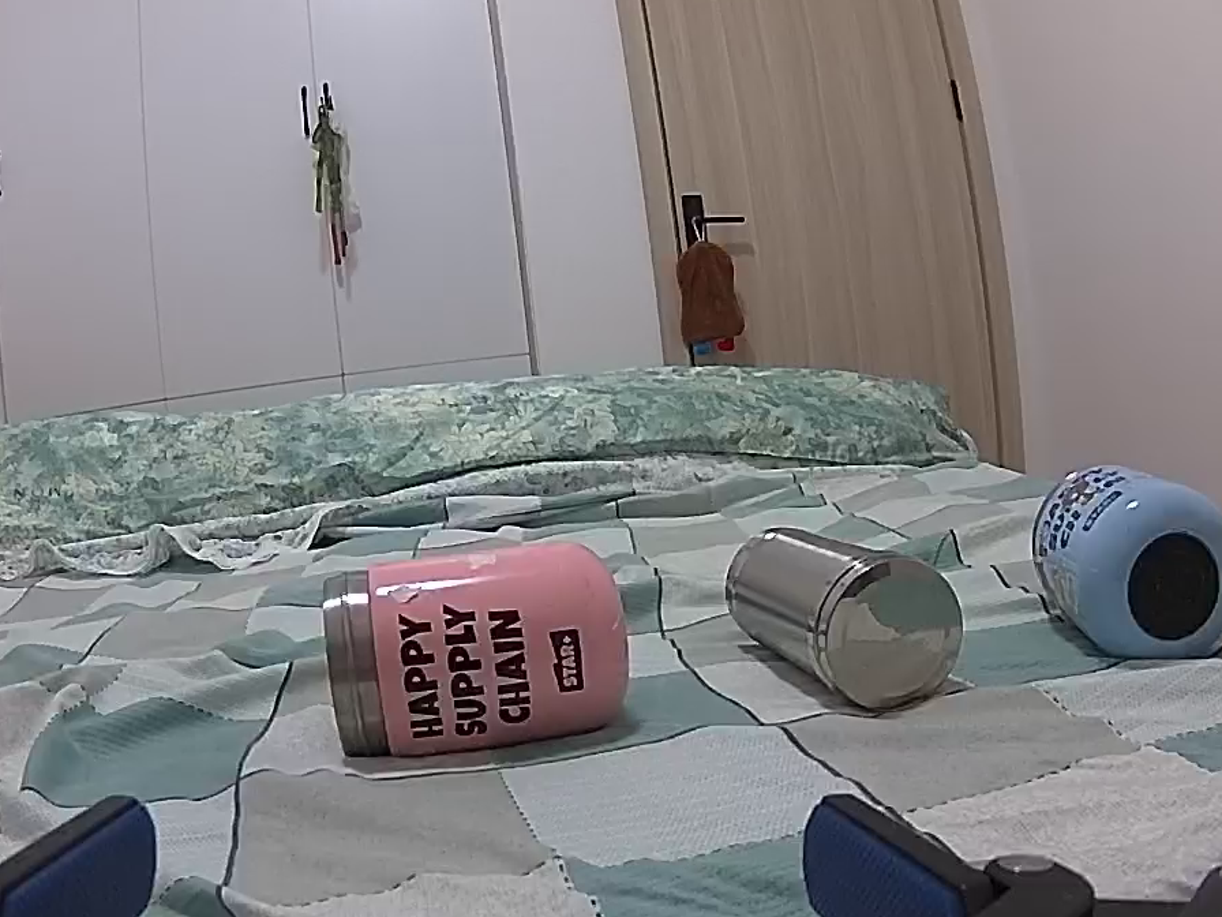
Question: Someone behind the camera is looking at the light blue cup near (1139, 565). Which way should they turn their head to see the steel cup near (850, 616), left or right?
Answer: left

Question: If the camera had to dodge the steel cup near (850, 616), which way should it dodge, right or left?
Answer: left

Question: Between the light blue cup near (1139, 565) and the pink cup near (482, 650), which has the larger pixel column number, counting from the image's left edge: the pink cup near (482, 650) or the light blue cup near (1139, 565)?
Answer: the light blue cup

